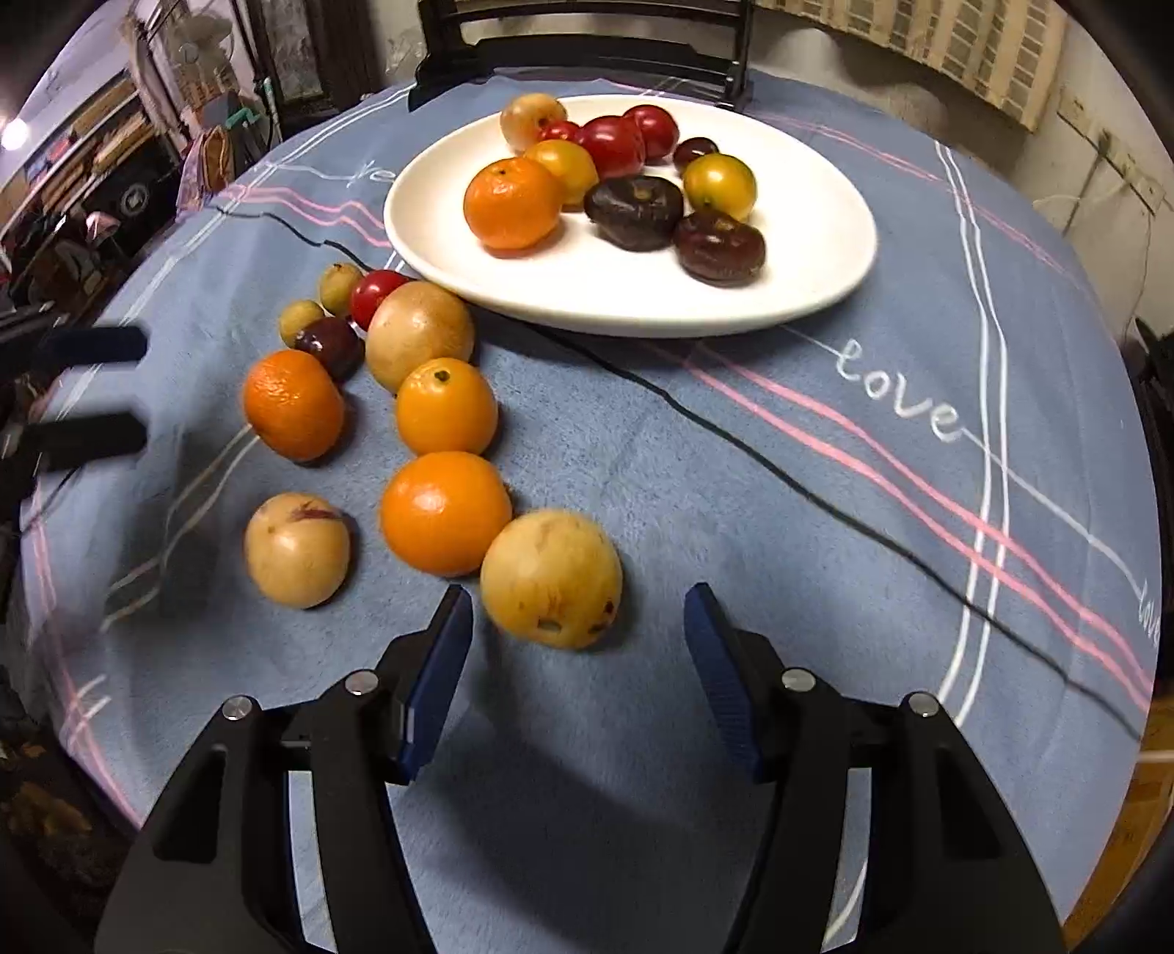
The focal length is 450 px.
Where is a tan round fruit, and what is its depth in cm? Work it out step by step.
Location: (550, 577)
Edges: (483, 559), (622, 594)
Span in the image = √((622 - 483)² + (594 - 559)²) = 143 px
Physical span ≈ 3.7 cm
Depth = focal length × physical span / span in the image = 450 × 3.7 / 143 = 11.6 cm
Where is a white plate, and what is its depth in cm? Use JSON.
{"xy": [806, 244], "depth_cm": 18.4}
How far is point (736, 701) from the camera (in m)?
0.077
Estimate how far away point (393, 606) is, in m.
0.135
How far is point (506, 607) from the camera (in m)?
0.109
